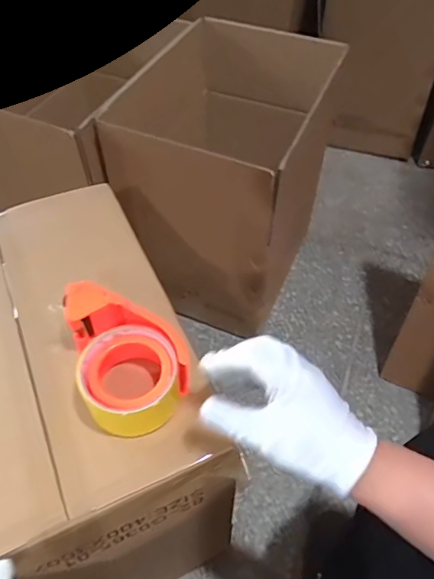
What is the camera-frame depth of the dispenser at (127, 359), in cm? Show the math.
Edge pixels: (125, 296), (125, 438)
Actual size parallel to the image plane ~ 13.2 cm
Size in pixels = 438 - 296 = 142 px
Focal length ~ 460 px
Distance = focal length * actual size / size in pixels = 460 * 13.2 / 142 = 42.8 cm
